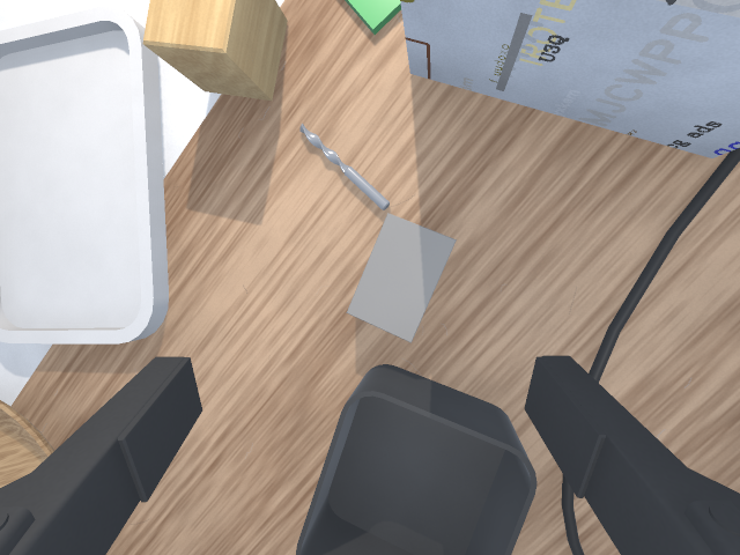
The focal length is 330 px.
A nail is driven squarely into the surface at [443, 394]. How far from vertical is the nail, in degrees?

90 degrees

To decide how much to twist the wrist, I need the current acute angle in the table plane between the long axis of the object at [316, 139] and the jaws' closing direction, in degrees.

44 degrees

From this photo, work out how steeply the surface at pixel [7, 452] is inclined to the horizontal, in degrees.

0 degrees

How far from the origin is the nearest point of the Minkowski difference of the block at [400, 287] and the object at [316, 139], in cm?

0.5 centimetres

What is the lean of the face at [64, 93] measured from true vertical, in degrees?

90 degrees

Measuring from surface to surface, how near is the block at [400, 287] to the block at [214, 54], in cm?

8.7 centimetres

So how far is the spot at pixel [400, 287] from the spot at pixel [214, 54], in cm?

12.1 centimetres

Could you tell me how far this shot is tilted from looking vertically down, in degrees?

12 degrees

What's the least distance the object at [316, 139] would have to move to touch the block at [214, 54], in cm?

2.2 centimetres

